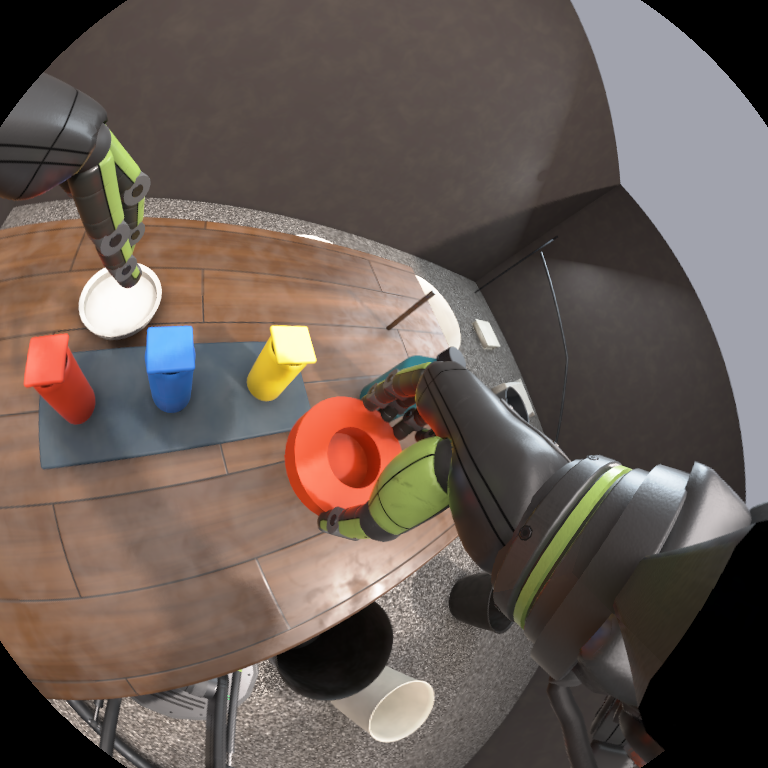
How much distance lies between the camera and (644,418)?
217.7 centimetres

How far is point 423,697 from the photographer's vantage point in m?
0.618

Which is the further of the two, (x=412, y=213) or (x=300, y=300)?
(x=412, y=213)

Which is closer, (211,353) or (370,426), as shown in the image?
(370,426)

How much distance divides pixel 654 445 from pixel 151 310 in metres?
3.949

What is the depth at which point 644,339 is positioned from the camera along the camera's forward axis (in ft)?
6.972

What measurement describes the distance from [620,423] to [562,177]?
2.773 m

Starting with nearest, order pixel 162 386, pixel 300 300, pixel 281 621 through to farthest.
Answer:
pixel 162 386
pixel 281 621
pixel 300 300

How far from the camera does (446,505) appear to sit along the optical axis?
9.6 cm

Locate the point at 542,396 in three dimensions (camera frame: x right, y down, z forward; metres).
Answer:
(2.008, 0.158, 3.137)

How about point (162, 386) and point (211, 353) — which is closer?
point (162, 386)

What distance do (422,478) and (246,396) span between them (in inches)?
11.16

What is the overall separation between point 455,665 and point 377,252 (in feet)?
10.326

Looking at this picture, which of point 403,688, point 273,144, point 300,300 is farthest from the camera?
point 273,144

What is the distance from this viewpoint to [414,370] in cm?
15.8

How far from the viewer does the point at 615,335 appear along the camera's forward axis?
7.836ft

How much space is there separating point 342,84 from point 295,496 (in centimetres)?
181.6

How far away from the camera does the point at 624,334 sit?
2.304 metres

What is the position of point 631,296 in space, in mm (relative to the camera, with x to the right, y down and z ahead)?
(2817, -996, 2171)

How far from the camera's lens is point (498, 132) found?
1334 mm

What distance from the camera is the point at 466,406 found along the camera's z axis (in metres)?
0.101

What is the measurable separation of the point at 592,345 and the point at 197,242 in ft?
11.731

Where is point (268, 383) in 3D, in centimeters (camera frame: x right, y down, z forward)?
(-12.5, -0.1, 28.4)
